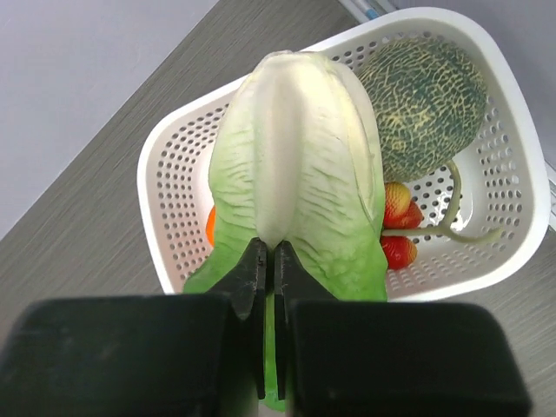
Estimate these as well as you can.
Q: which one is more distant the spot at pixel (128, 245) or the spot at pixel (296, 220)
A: spot at pixel (128, 245)
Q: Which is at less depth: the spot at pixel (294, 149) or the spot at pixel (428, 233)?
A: spot at pixel (294, 149)
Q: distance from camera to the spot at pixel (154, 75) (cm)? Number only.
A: 46.0
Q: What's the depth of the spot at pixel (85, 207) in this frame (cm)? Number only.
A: 49.2
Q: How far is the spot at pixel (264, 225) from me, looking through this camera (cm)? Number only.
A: 13.3
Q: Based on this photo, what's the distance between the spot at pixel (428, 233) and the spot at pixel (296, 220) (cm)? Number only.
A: 24.8
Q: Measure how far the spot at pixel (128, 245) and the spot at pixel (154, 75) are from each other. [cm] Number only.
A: 23.6
